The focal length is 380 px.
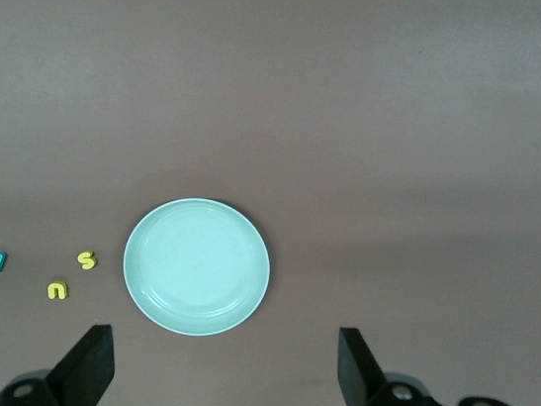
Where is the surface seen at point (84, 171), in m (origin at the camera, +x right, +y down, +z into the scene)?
(-0.251, -0.042, 0.504)

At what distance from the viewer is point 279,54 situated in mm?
483

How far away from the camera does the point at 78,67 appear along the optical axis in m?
0.475

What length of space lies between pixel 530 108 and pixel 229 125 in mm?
398

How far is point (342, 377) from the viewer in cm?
14.3

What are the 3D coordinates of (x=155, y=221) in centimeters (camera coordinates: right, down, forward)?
(-15.6, 2.5, 51.5)

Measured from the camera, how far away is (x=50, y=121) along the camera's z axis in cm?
48.8

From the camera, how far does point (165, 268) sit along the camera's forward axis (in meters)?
0.535

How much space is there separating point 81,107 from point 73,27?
99 mm

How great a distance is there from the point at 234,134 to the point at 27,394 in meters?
0.426

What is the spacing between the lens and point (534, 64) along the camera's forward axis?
1.645 ft

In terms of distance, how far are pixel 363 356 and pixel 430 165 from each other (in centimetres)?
45.2

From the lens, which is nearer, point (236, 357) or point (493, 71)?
point (493, 71)

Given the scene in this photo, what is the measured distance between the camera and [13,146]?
1.615 ft

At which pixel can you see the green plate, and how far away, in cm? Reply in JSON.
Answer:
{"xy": [197, 265], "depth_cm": 53.7}

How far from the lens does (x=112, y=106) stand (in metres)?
0.487
